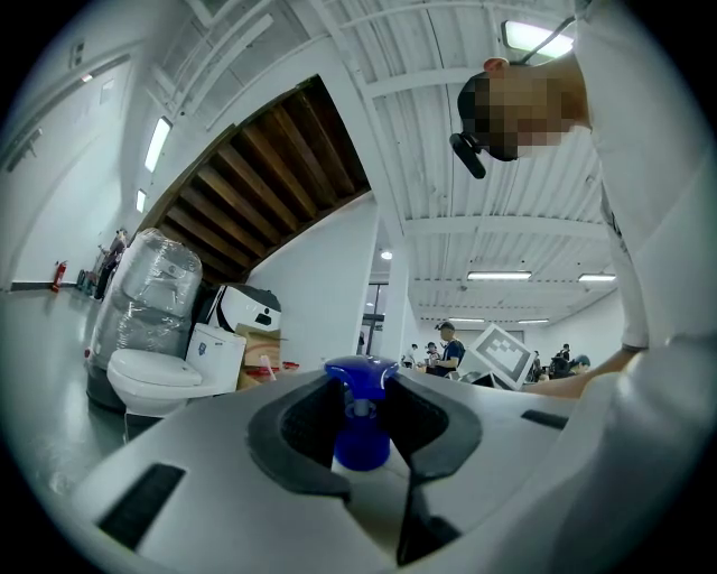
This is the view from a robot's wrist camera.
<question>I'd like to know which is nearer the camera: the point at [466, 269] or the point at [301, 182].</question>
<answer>It's the point at [301, 182].</answer>
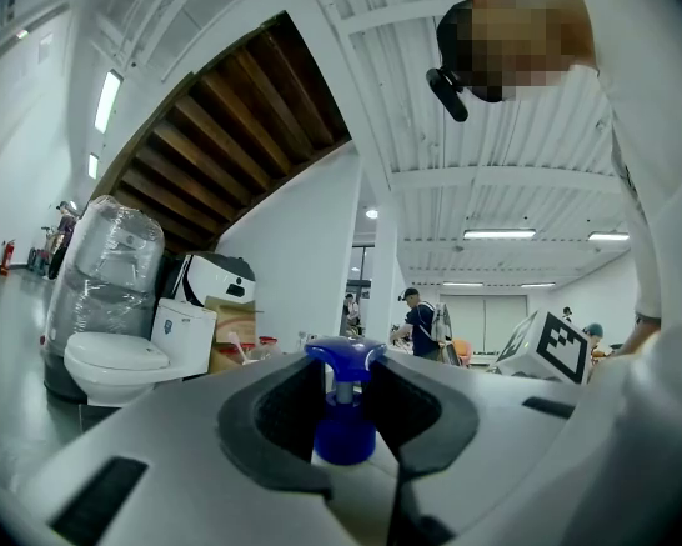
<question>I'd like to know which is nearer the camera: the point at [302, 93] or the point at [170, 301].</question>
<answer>It's the point at [170, 301].</answer>
